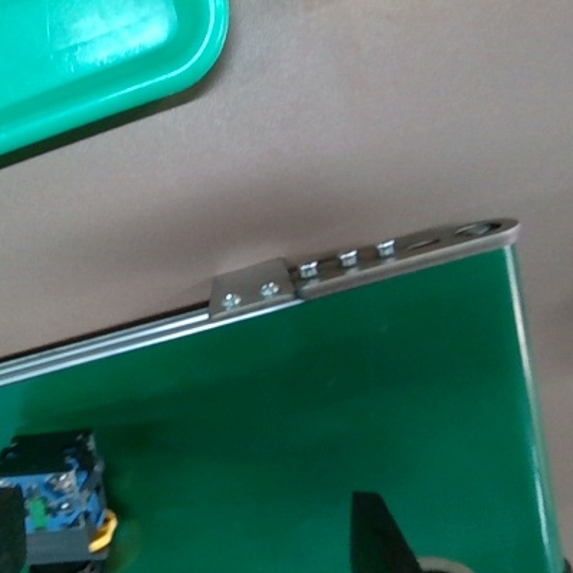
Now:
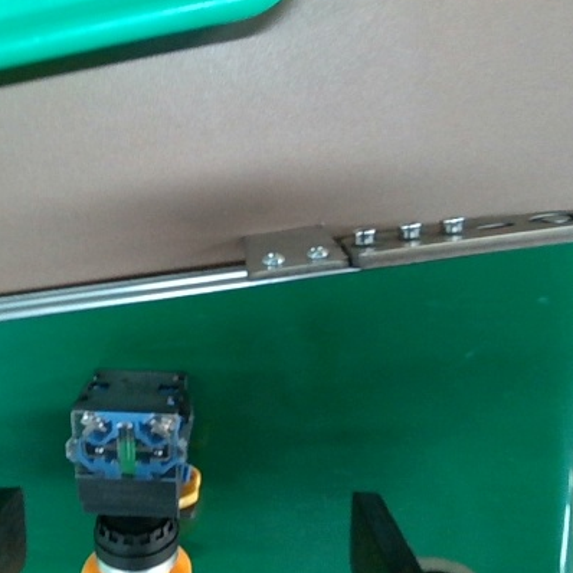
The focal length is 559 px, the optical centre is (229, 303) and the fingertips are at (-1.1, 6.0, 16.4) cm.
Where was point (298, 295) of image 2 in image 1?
[254, 330]
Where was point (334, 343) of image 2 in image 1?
[294, 368]
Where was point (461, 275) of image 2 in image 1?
[397, 294]
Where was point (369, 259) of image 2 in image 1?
[312, 291]
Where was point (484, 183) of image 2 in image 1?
[425, 198]
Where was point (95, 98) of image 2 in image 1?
[64, 174]
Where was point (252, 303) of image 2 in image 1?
[215, 342]
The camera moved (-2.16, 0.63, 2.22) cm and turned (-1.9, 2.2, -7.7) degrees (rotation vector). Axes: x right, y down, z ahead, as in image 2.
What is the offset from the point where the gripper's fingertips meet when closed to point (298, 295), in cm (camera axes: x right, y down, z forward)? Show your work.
In image 1: (254, 330)
Lens distortion: small
With the camera's turn undone = (254, 330) rotated by (1.9, -2.2, 7.7) degrees = (230, 313)
Disparity in x = 230 - 298 = -68 px
Pixels from centre = 230 - 229 = 1 px
Depth = (focal length * move right - pixels from centre * move ahead) / disparity = (559 * (-2.16) - 1 * 2.22) / (-68) = (-1207.44 - 2.22) / (-68) = -1209.66 / (-68) = 17.8 cm
Right of the camera = (x - centre x) * depth / focal length = (298 - 229) * 17.8 / 559 = 2.2 cm
Down from the camera = (y - centre y) * depth / focal length = (295 - 303) * 17.8 / 559 = -0.3 cm
From the fingertips = (right, down, depth) - fingertips = (2.2, -0.3, 17.8) - (-1.1, 6.0, 16.4) = (3.3, -6.3, 1.4) cm
Would the fingertips close on that exact spot? no
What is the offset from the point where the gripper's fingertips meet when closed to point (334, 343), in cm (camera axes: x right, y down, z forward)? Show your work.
In image 1: (294, 368)
Lens distortion: small
With the camera's turn undone = (294, 368) rotated by (1.9, -2.2, 7.7) degrees = (264, 356)
Disparity in x = 264 - 334 = -70 px
Pixels from centre = 264 - 229 = 35 px
Depth = (focal length * move right - pixels from centre * move ahead) / disparity = (559 * (-2.16) - 35 * 2.22) / (-70) = (-1207.44 - 77.7) / (-70) = -1285.14 / (-70) = 18.4 cm
Right of the camera = (x - centre x) * depth / focal length = (334 - 229) * 18.4 / 559 = 3.5 cm
Down from the camera = (y - centre y) * depth / focal length = (343 - 303) * 18.4 / 559 = 1.3 cm
From the fingertips = (right, down, depth) - fingertips = (3.5, 1.3, 18.4) - (-1.1, 6.0, 16.4) = (4.6, -4.7, 2.0) cm
Would the fingertips close on that exact spot? no
